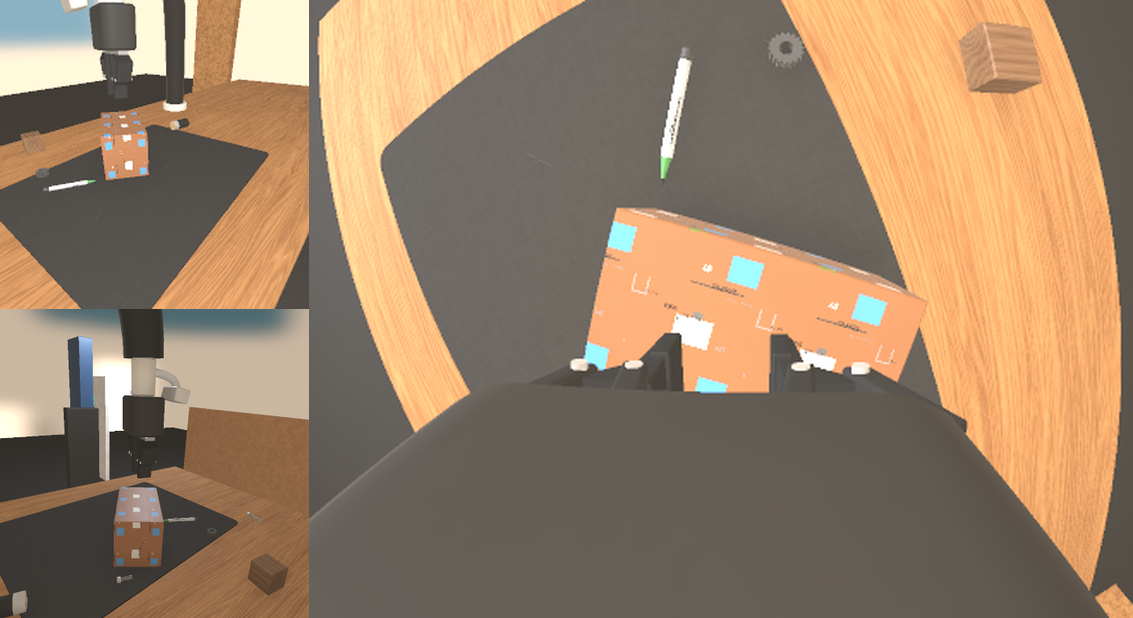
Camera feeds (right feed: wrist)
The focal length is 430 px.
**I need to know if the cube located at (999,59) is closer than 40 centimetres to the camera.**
Yes.

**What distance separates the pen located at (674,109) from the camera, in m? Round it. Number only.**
0.25

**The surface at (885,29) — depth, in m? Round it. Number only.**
0.23

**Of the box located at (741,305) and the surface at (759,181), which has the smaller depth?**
box located at (741,305)

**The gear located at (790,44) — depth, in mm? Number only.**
233

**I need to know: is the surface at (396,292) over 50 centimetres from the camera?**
No.

